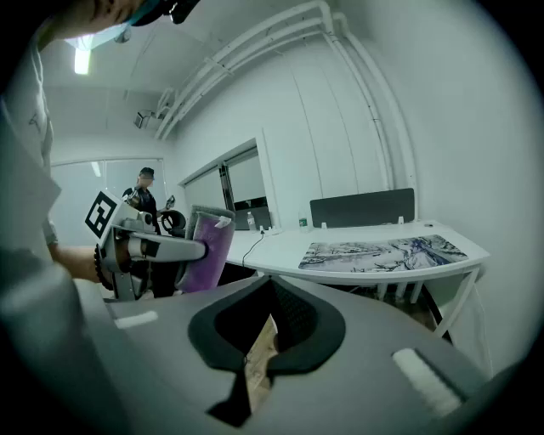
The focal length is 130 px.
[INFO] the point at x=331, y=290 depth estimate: 7.7cm
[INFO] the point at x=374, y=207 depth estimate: 79.1cm
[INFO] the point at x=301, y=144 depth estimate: 107.9cm
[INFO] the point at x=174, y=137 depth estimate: 222.6cm
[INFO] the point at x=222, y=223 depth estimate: 17.3cm
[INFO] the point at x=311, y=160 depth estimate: 106.8cm
